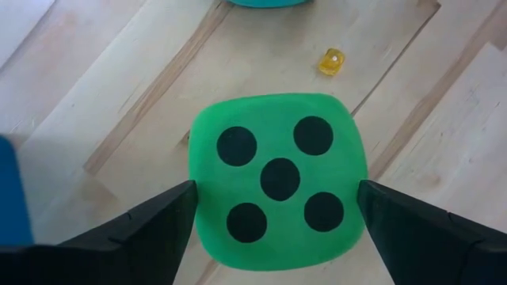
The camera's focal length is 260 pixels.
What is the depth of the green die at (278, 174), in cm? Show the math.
Real size ~ 7.5 cm
Edge pixels: (269, 95), (289, 269)
Size in the image = sqrt((289 - 269)**2 + (269 - 95)**2) = 175 px
Depth = focal length * real size / size in the image = 260 * 7.5 / 175 = 11.1 cm
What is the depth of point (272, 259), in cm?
10.9
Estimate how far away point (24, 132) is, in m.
0.187
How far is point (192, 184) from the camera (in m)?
0.102
